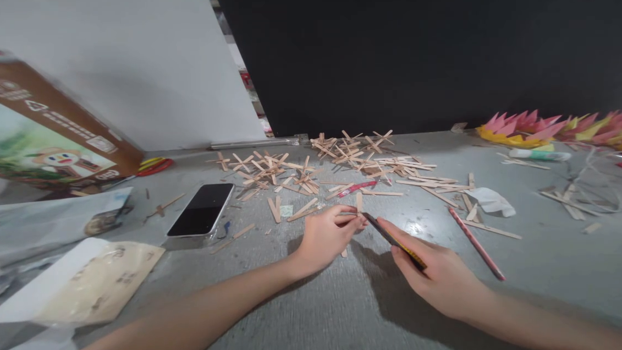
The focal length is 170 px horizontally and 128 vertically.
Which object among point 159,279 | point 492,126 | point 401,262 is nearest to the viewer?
point 401,262

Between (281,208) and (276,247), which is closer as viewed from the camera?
(276,247)

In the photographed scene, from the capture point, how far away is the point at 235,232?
35.6 cm

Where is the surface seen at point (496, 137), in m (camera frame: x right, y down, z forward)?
(0.589, -0.157, 0.510)

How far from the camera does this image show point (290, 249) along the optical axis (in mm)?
313

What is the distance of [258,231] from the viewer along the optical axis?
0.349 metres

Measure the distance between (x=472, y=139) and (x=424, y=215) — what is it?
0.466 meters

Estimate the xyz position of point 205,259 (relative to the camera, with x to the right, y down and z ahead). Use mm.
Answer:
(-190, 203, 319)

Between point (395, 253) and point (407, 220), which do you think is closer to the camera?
point (395, 253)

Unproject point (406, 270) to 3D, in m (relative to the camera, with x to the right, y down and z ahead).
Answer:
(0.123, 0.163, 0.204)

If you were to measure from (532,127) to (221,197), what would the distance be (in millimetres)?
967

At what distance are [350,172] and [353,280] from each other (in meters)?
0.318

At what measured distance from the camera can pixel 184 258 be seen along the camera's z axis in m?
0.326

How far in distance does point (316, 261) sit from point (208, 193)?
1.012 feet

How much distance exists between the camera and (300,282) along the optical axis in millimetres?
262

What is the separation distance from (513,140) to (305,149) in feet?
2.124

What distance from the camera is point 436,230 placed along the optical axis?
30.5 centimetres

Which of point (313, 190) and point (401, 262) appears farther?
point (313, 190)

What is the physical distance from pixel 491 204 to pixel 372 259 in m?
0.295

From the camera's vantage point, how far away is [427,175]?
42.8 centimetres

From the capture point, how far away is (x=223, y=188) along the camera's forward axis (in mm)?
413

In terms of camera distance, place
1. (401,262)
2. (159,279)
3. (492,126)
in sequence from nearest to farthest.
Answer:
1. (401,262)
2. (159,279)
3. (492,126)

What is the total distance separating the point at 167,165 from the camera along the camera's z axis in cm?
59.7
